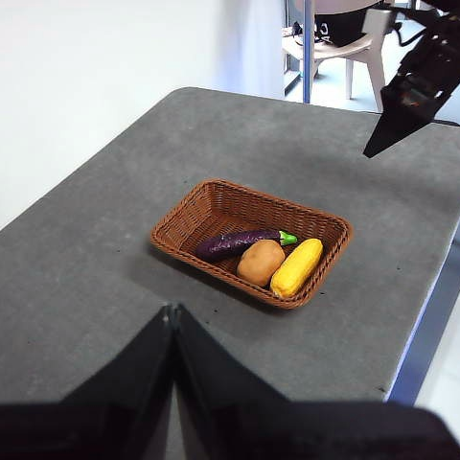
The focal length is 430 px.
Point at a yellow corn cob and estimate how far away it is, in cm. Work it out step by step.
Location: (295, 266)
Opposite edges: (285, 258), (309, 276)
Apparent span = √((309 - 285)² + (276 - 258)²) = 30 px
Real span ≈ 4.3 cm
Depth = focal length × real span / apparent span = 430 × 4.3 / 30 = 61.6 cm
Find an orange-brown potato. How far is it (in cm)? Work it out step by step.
Location: (262, 263)
Opposite edges: (246, 280), (274, 241)
Apparent span = √((274 - 246)² + (280 - 241)²) = 48 px
Real span ≈ 7.9 cm
Depth = focal length × real span / apparent span = 430 × 7.9 / 48 = 70.8 cm
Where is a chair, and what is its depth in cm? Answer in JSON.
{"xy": [376, 57], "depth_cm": 176.1}
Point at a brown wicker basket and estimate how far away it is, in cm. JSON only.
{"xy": [253, 241], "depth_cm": 70.8}
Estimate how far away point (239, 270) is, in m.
0.680
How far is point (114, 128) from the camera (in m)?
1.087
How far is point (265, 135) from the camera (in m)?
0.971
